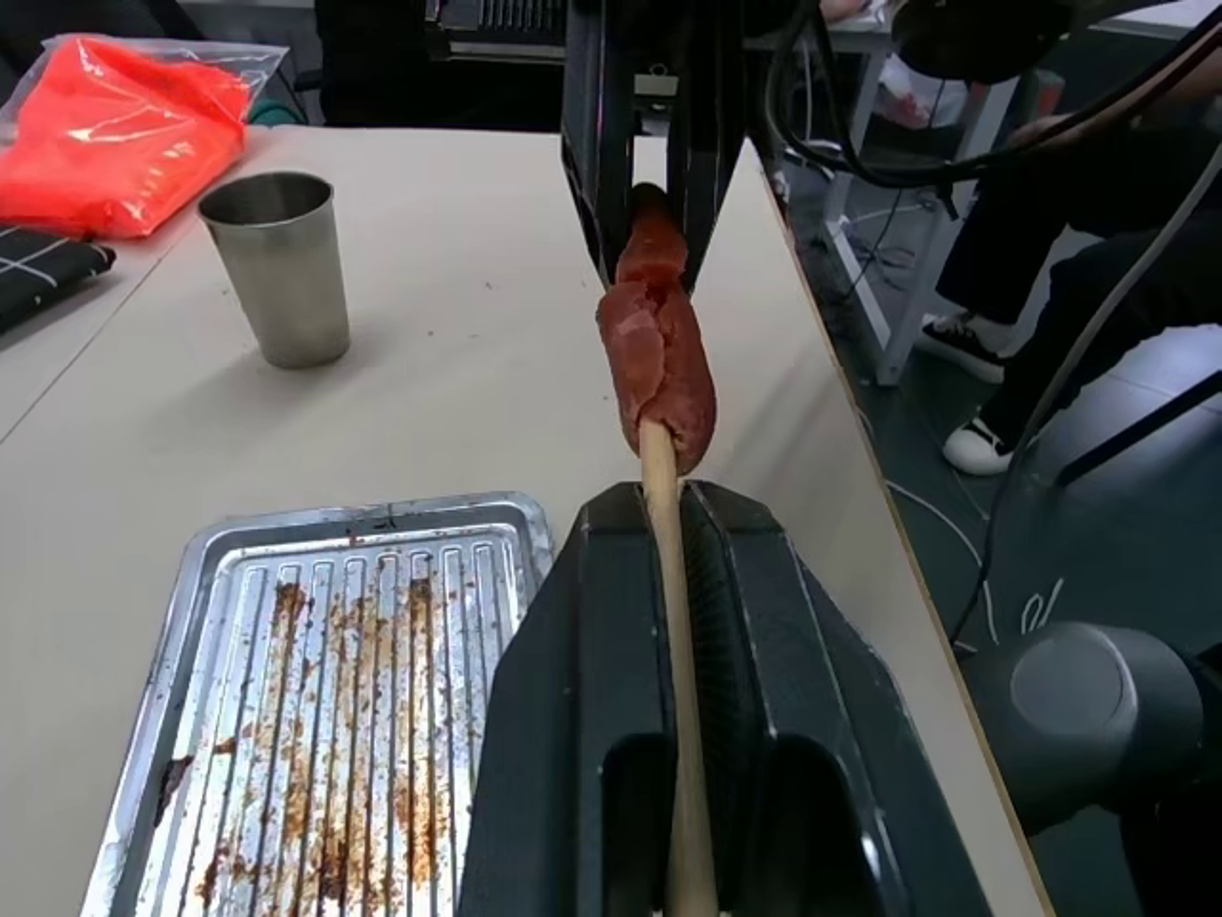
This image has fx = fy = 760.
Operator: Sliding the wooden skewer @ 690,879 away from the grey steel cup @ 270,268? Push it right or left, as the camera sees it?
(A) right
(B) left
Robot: (A) right
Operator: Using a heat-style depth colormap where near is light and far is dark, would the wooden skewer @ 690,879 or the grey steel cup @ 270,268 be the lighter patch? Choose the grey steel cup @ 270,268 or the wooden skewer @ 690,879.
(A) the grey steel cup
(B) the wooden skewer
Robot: (B) the wooden skewer
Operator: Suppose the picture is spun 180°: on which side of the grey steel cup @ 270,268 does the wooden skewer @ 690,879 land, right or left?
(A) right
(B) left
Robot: (B) left
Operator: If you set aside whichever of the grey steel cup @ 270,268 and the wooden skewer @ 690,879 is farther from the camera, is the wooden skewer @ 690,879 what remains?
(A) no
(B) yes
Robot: (B) yes
